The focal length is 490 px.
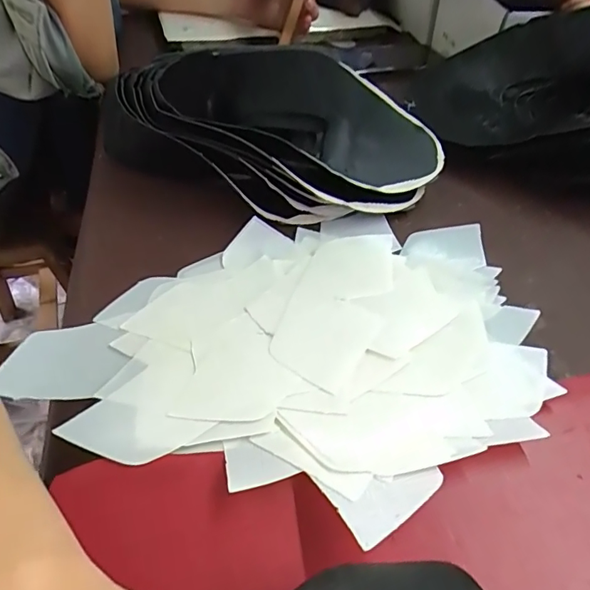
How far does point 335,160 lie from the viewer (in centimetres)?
39.6

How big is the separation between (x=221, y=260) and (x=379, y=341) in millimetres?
134

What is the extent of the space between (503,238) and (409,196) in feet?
0.26

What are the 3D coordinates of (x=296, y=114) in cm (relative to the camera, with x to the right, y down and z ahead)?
(0.1, -16.2, 44.2)

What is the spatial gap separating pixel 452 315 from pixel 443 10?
1.509 ft

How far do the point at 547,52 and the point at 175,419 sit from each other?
44.8cm

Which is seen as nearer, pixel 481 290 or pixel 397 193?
pixel 481 290

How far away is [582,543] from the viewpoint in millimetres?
207

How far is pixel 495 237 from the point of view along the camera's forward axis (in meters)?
0.38

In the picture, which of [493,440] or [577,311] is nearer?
[493,440]

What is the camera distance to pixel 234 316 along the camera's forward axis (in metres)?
0.31

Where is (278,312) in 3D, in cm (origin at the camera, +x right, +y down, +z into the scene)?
(-1.0, 1.1, 30.8)

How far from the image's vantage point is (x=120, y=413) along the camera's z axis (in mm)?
252

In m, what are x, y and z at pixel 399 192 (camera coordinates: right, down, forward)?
(0.082, -0.080, 0.383)

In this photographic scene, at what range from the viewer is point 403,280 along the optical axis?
0.32 meters

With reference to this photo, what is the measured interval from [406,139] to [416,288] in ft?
0.55

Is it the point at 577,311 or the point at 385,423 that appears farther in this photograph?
the point at 577,311

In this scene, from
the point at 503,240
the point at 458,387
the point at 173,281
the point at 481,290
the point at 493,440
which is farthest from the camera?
the point at 503,240

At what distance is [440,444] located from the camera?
0.23 metres

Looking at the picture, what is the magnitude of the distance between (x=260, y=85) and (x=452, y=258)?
9.02 inches

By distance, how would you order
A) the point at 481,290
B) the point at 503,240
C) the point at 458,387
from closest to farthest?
1. the point at 458,387
2. the point at 481,290
3. the point at 503,240

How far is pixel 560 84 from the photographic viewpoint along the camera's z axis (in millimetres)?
445

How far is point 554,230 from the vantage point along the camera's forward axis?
40.1 centimetres
